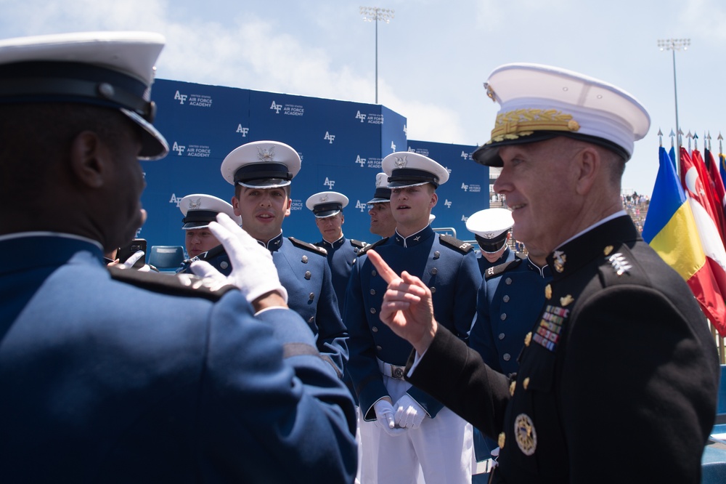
closer to viewer the white glove at pixel (242, 261) vs the white trousers at pixel (417, 448): the white glove
farther item, the military officer in white cap at pixel (289, 254) vs point (114, 298): the military officer in white cap at pixel (289, 254)
point (600, 196) distance to camera: 127 centimetres
point (510, 298)/point (240, 367) closer to camera: point (240, 367)
line length the white trousers at pixel (417, 448) to the white glove at pixel (242, 261): 144 centimetres
